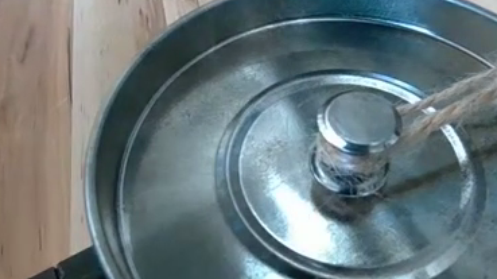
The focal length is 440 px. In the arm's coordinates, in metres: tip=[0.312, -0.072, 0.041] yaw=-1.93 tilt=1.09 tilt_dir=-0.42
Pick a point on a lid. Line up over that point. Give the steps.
Lid: at (342, 271)
Where the gripper would land: (330, 243)
Offset right in the picture ≈ -0.004 m
Offset up in the picture ≈ -0.022 m
Picture right, in the arm's axes = (cos(yaw), sin(yaw)) = (cos(-1.93), sin(-1.93)) = (-0.352, -0.936)
Picture up, in the arm's axes = (-sin(yaw), cos(yaw)) = (0.936, -0.352)
Move = offset right × picture right + offset up × picture up = -0.004 × (-0.352, -0.936) + (-0.022) × (0.936, -0.352) = (-0.019, 0.011) m
New position = tip + move = (0.312, -0.072) + (-0.019, 0.011) = (0.293, -0.061) m
Distance to move = √((-0.019)² + 0.011²) = 0.022 m
Lined up already (within 0.02 m)? 0.022 ≥ 0.02, so no
